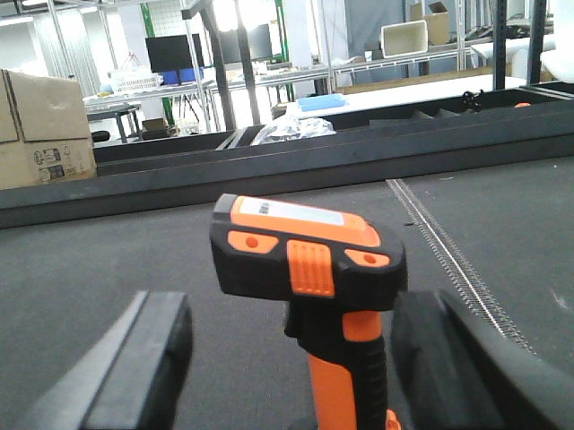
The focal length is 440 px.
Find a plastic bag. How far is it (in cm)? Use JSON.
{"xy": [285, 127], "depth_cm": 157.9}
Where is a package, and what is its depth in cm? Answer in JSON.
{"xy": [45, 130], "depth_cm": 92.5}
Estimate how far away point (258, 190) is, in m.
0.83
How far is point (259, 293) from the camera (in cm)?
21.4
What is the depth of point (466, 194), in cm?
68.6
